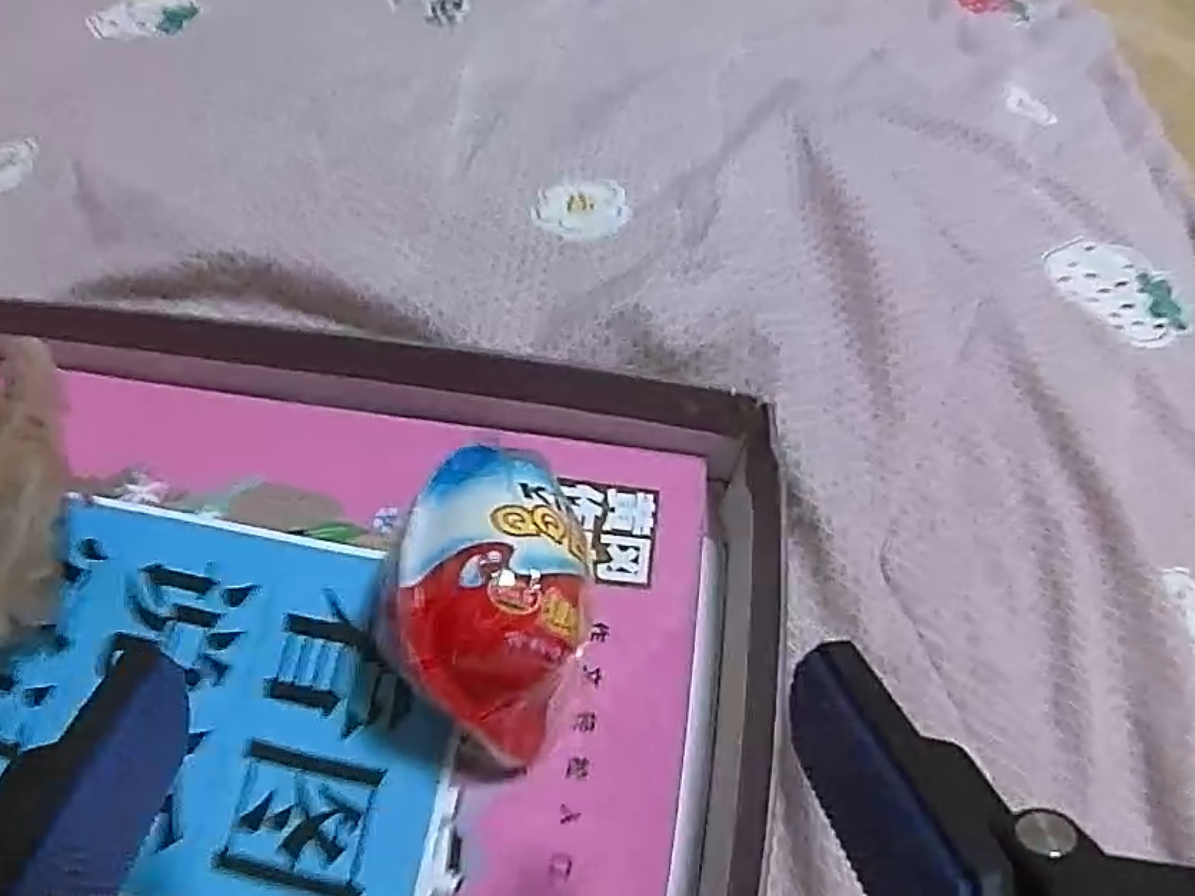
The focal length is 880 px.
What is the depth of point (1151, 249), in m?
0.326
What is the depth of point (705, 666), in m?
0.223
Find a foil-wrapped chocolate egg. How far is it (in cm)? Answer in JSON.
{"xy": [491, 599], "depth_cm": 18.6}
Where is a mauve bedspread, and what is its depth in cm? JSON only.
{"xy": [791, 220], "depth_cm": 32.0}
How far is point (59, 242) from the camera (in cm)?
32.9
